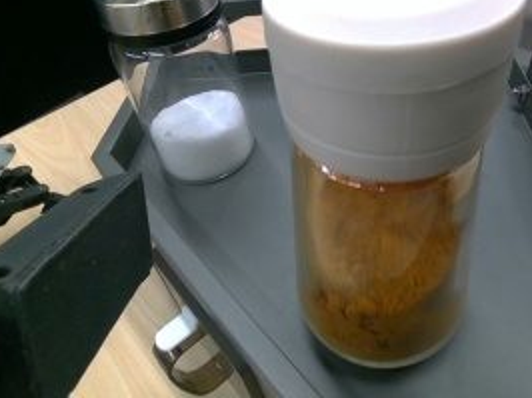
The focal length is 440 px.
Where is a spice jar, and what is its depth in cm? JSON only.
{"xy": [157, 3], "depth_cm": 18.4}
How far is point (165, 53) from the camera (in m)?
0.20
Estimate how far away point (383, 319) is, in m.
0.14
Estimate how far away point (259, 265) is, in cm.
21.1
